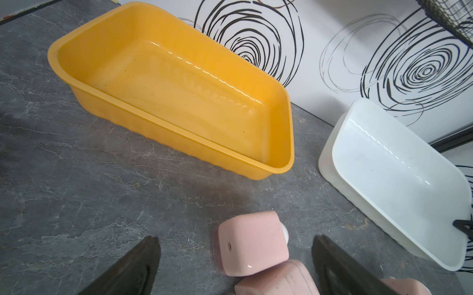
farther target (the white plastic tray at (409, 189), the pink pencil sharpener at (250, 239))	The white plastic tray
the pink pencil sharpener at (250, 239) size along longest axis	0.103 m
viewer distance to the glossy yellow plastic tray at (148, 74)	0.319 m
